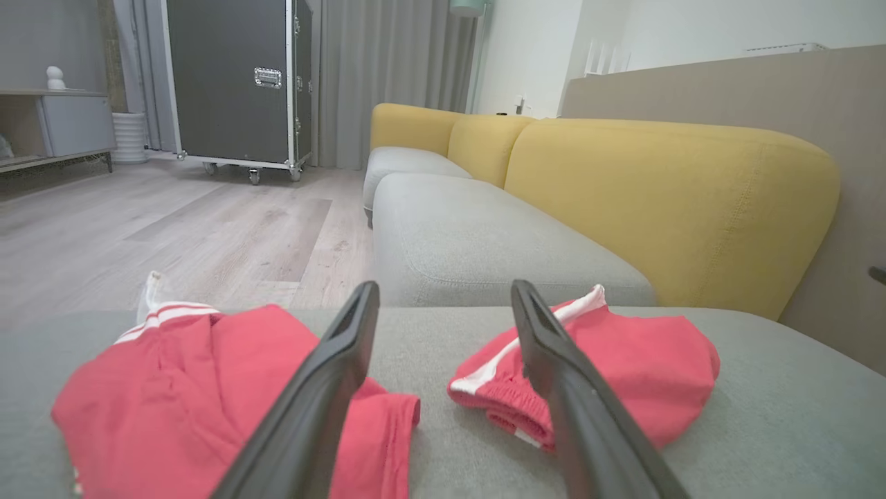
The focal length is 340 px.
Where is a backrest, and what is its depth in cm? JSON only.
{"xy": [702, 199], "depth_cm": 68.6}
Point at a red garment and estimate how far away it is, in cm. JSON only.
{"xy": [161, 407], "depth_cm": 17.8}
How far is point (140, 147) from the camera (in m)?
2.381
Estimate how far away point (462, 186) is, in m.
1.284
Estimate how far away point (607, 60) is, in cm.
171.2
